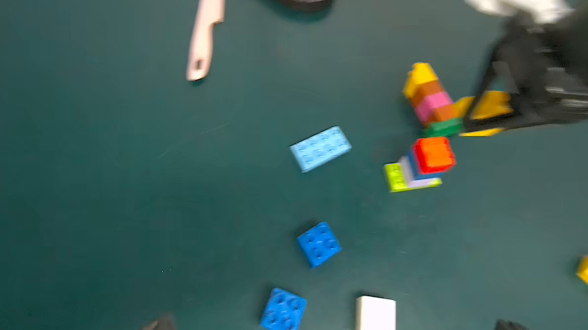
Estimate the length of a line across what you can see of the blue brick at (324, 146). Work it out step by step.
Physical size ≈ 6.5 cm
Opposite edges: (297, 160), (345, 136)
Size in pixels = √((345 - 297)² + (160 - 136)²) = 54 px
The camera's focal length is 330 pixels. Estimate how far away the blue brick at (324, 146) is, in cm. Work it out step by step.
Depth = focal length × physical size / size in pixels = 330 × 6.5 / 54 = 39.7 cm
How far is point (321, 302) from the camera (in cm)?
32.7
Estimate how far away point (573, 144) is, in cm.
50.2
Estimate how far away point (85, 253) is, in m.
0.301
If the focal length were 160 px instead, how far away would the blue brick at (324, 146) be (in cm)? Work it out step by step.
Depth = focal length × physical size / size in pixels = 160 × 6.5 / 54 = 19.3 cm
